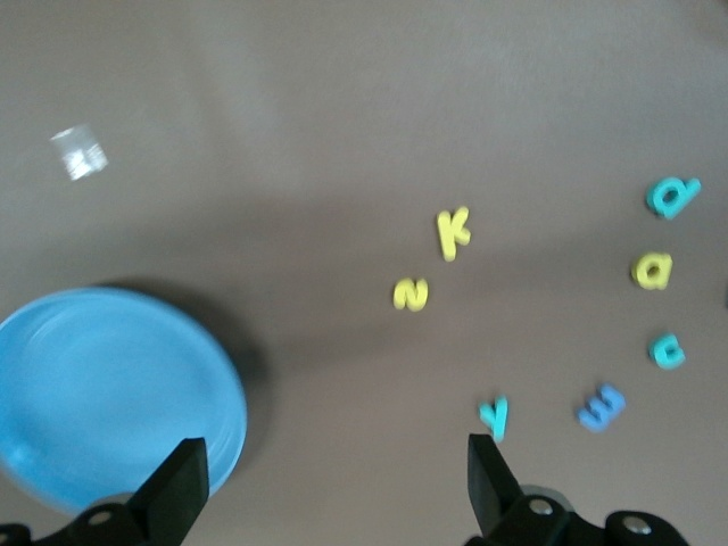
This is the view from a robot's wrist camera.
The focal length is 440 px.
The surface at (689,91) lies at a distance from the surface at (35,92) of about 43.9 centimetres.
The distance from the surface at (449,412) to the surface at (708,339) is 21.8 centimetres.
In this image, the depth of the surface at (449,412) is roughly 36.8 centimetres.
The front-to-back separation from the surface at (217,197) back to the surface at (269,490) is 7.4 centimetres.
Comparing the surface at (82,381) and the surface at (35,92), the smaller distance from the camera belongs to the surface at (35,92).
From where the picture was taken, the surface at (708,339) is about 35.5 centimetres away.
